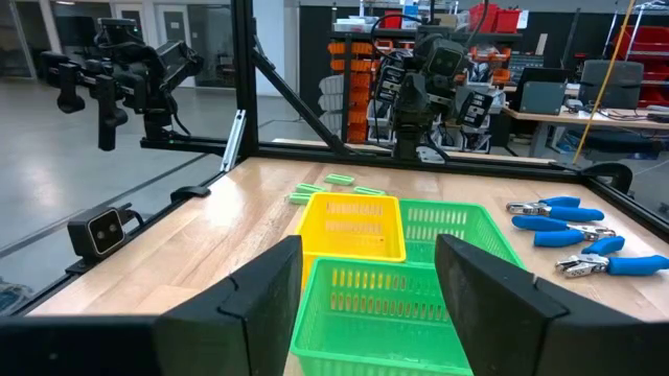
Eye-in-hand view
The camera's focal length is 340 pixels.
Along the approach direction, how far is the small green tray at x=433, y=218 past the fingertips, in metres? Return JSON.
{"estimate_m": 0.310}
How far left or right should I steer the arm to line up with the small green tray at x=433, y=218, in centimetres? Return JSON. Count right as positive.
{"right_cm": 12.1}
